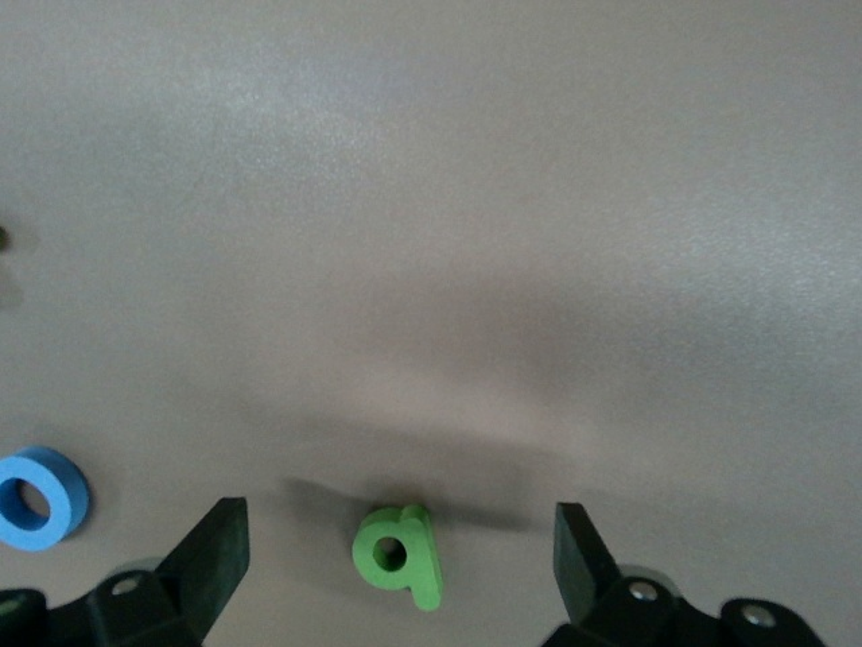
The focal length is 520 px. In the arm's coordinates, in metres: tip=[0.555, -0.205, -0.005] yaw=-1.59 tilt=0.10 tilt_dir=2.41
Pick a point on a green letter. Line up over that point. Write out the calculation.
Green letter: at (402, 553)
Going straight down, the gripper lands at: (402, 526)
Error right in the image ~ -0.001 m
Error up in the image ~ -0.009 m
Image right, in the arm's axes = (cos(yaw), sin(yaw)) = (cos(-1.59), sin(-1.59)) = (-0.019, -1.000)
Image up, in the arm's axes = (-sin(yaw), cos(yaw)) = (1.000, -0.019)
Move = error right * image right + error up * image up = -0.001 * (-0.019, -1.000) + (-0.009) * (1.000, -0.019) = (-0.009, 0.001) m
New position = tip + move = (0.555, -0.205) + (-0.009, 0.001) = (0.546, -0.204) m
Distance to move = sqrt((-0.009)**2 + 0.001**2) = 0.009 m
Lined up before moving (within 0.02 m)? 0.009 < 0.02, so yes
